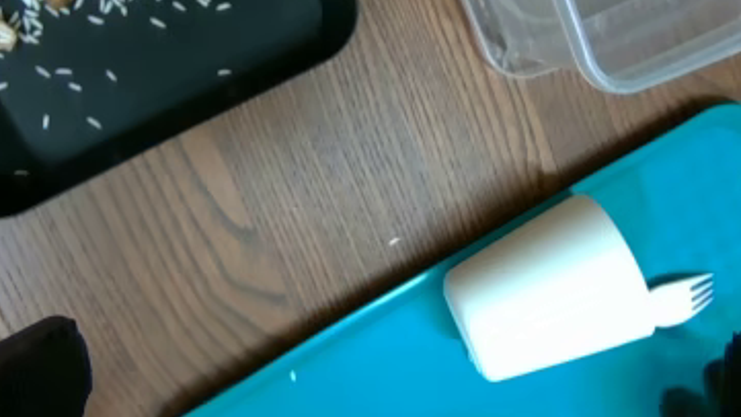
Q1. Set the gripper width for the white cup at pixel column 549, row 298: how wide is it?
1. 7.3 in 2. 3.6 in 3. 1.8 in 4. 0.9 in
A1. 2.

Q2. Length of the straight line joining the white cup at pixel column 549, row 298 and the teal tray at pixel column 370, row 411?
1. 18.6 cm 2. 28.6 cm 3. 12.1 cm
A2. 3.

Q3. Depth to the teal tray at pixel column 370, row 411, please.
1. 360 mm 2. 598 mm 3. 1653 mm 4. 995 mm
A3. 1.

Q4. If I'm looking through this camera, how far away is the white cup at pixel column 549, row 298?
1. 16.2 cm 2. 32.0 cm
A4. 2.

